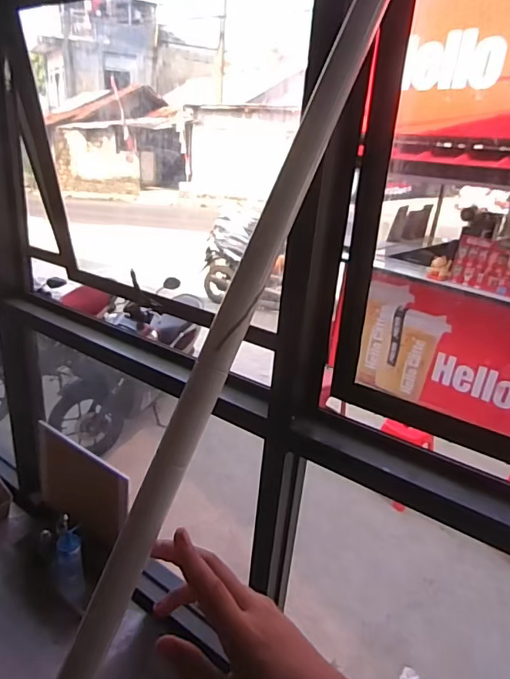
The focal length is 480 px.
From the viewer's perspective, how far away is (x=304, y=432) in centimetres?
82.2

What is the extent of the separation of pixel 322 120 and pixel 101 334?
1.069 m

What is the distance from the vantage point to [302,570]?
2.435m

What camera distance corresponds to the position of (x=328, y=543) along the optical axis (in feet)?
8.436

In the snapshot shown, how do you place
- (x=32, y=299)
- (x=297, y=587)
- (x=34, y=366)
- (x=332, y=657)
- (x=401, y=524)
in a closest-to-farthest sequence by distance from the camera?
(x=32, y=299) → (x=34, y=366) → (x=332, y=657) → (x=297, y=587) → (x=401, y=524)

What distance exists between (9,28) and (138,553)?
4.042ft

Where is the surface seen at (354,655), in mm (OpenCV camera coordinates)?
(385, 1245, 1928)

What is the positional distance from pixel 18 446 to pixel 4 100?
0.993 meters

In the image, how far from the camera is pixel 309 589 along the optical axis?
2362 millimetres

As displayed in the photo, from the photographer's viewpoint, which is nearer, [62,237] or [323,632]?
[62,237]

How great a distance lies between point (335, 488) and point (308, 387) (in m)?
2.092

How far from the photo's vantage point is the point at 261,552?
918mm

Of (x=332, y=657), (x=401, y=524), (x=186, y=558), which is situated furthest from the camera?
(x=401, y=524)

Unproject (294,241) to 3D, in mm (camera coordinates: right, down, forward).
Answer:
(56, -144, 705)

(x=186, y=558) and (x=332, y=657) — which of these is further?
(x=332, y=657)

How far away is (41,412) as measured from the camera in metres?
1.423

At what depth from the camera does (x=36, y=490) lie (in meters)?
1.520

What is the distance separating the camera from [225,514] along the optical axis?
2.558 meters

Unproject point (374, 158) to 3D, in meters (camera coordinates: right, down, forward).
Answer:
(0.171, -0.264, 0.712)

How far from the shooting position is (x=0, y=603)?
3.757 ft

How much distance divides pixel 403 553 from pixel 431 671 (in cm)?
62.8

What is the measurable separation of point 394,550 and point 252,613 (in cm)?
250.2
